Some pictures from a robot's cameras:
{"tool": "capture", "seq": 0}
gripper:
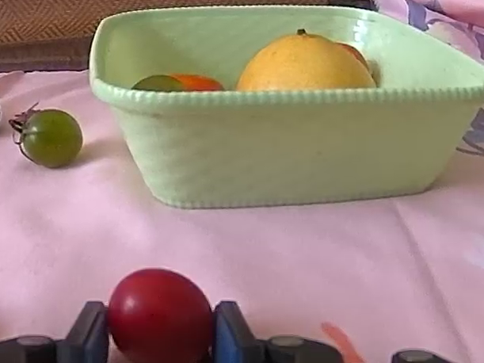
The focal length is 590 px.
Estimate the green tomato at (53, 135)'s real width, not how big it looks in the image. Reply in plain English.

Maybe 3.2 cm.

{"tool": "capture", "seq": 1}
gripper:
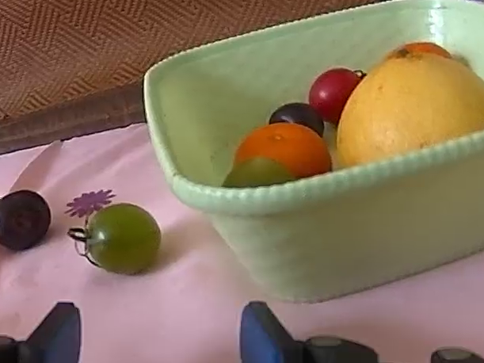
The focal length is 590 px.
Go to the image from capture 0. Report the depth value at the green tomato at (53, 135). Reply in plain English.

Depth: 27.4 cm.

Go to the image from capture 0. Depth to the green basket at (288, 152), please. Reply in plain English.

Roughly 22.1 cm.

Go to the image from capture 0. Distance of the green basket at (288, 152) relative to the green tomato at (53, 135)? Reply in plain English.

Around 11.2 cm, point to point.

